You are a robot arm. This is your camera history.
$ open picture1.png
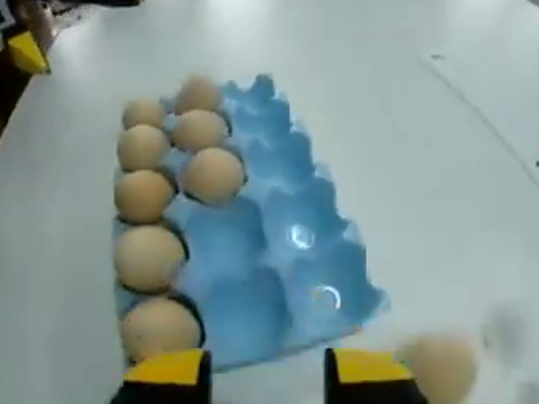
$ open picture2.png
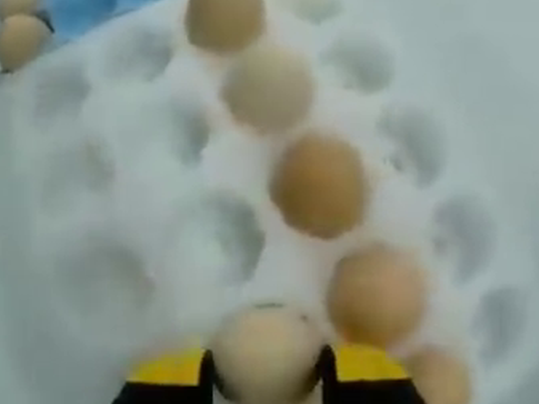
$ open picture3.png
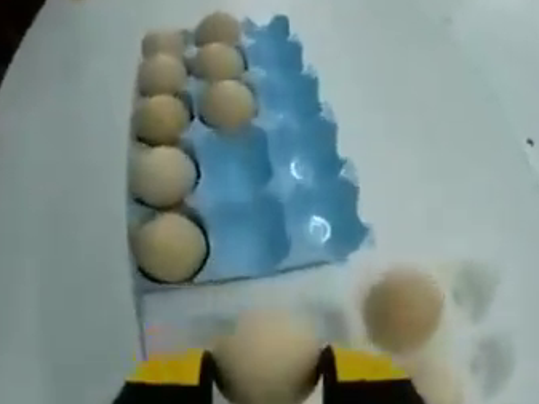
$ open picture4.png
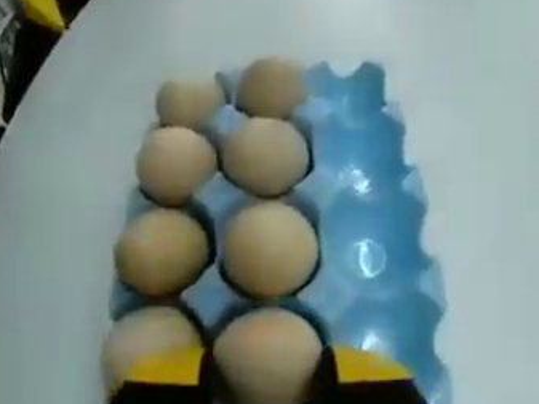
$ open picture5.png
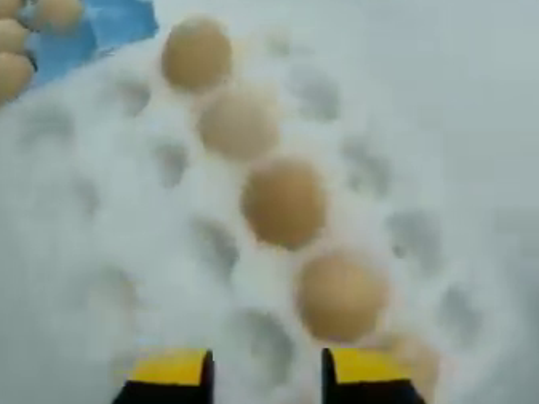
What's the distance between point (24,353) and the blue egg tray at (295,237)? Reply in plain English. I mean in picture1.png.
I'd say 22 cm.
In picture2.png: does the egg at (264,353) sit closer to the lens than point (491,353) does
yes
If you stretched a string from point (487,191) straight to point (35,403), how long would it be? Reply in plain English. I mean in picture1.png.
It's about 38 cm.
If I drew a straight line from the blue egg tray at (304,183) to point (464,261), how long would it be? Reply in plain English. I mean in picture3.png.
About 12 cm, straight-line.
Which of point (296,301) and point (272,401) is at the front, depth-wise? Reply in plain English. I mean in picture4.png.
Point (272,401) is closest.
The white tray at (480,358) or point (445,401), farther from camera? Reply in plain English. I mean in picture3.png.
The white tray at (480,358) is further.
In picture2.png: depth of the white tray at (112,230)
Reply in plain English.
Depth: 13 cm.
